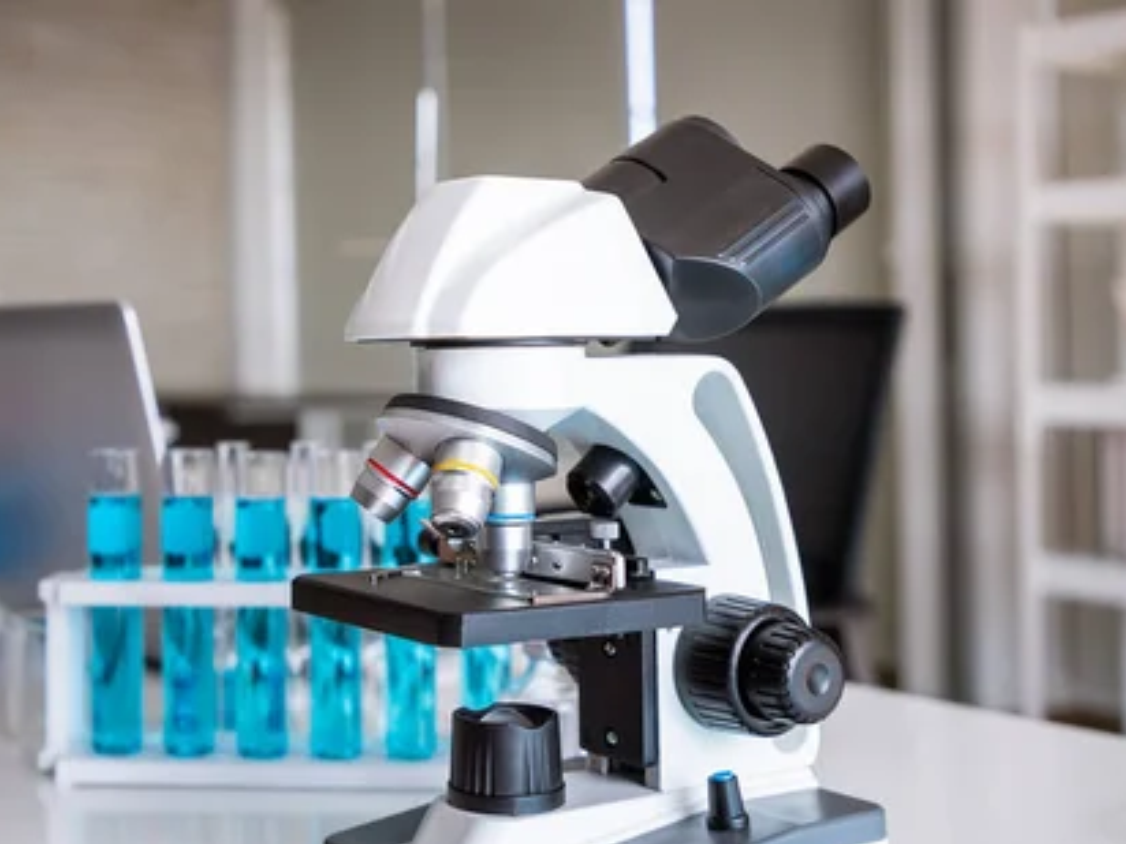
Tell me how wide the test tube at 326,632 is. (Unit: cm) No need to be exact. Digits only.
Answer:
2
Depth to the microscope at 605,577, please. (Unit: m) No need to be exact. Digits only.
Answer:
1.16
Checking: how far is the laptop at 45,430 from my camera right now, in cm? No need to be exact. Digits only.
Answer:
182
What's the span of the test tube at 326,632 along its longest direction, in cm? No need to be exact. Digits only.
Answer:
16
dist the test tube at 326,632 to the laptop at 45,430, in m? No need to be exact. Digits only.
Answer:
0.44
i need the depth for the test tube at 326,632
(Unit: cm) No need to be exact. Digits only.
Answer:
144
